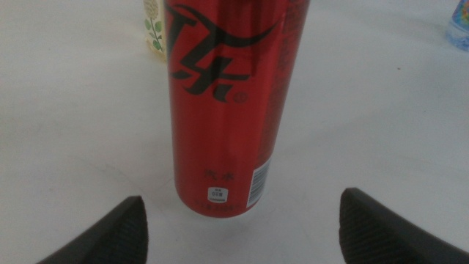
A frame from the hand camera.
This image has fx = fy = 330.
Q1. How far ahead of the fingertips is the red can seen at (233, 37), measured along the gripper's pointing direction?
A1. Roughly 2.1 centimetres ahead of the tips.

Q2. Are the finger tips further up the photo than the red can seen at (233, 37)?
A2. No.

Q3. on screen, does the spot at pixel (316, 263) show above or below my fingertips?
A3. In the camera image, the spot at pixel (316, 263) is below the fingertips.

